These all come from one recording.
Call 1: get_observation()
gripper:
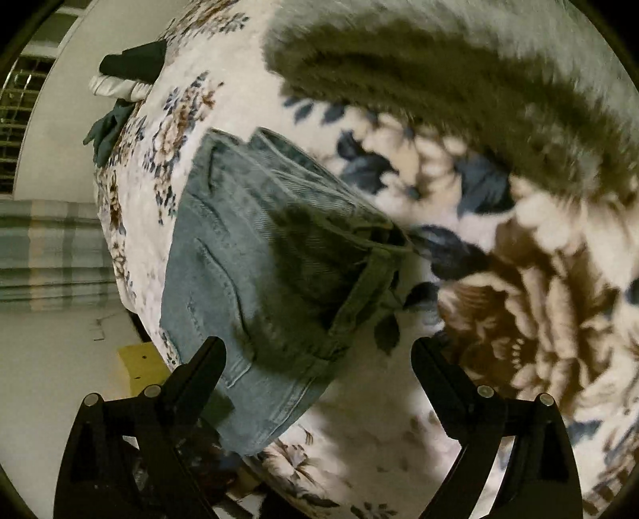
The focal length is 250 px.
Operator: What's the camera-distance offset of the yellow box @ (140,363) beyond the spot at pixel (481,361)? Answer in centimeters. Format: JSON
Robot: {"value_cm": 66.1}
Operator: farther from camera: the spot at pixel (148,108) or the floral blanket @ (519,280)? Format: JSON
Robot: {"value": "spot at pixel (148,108)"}
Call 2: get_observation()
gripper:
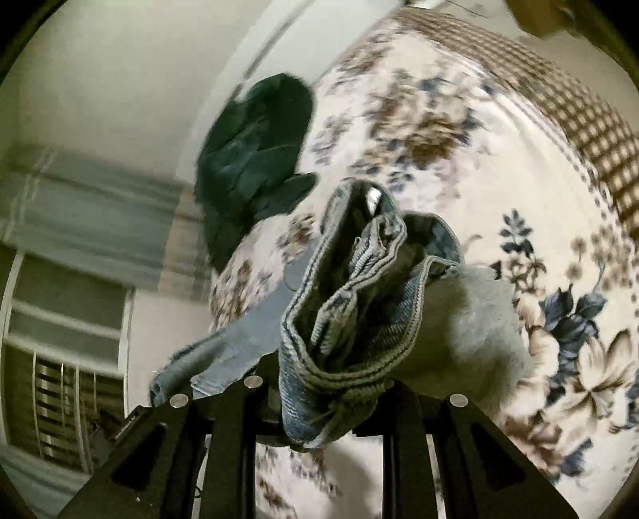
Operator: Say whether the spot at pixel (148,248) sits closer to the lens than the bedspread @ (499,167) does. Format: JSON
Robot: {"value": false}
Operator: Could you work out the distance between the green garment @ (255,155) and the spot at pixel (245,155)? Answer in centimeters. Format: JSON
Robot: {"value_cm": 6.9}
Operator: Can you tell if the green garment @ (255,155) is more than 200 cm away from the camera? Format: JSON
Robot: {"value": false}
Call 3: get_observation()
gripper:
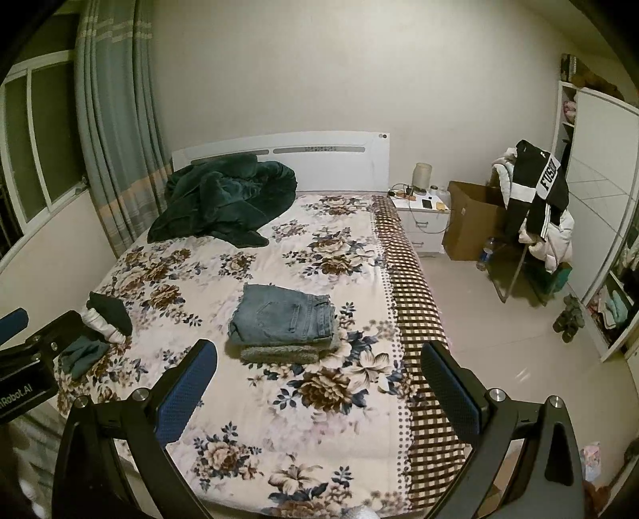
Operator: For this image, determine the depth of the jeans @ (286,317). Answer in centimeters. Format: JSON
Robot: {"value_cm": 76.4}
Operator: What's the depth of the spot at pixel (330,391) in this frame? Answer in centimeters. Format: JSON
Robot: {"value_cm": 67.0}
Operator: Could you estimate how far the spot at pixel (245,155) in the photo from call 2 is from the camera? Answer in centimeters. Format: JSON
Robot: {"value_cm": 91.3}
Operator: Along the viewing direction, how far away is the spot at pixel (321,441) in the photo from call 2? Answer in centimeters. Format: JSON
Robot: {"value_cm": 6.6}
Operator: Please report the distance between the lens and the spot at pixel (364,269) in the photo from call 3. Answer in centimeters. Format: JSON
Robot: {"value_cm": 109.7}
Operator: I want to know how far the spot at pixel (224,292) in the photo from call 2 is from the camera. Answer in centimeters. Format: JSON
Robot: {"value_cm": 114.1}
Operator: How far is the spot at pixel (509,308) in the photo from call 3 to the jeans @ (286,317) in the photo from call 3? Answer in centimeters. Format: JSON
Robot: {"value_cm": 175.6}
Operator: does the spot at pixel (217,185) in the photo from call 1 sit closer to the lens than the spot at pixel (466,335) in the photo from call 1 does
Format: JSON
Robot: {"value": false}
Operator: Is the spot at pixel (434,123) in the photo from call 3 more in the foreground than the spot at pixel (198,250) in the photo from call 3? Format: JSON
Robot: {"value": false}
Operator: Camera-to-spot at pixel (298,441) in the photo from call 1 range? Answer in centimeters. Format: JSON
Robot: {"value_cm": 23.6}
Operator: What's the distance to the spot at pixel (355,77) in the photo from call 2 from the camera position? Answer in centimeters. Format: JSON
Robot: {"value_cm": 68.1}
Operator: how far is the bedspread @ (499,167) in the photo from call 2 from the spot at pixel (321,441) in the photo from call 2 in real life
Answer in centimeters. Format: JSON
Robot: {"value_cm": 42.4}
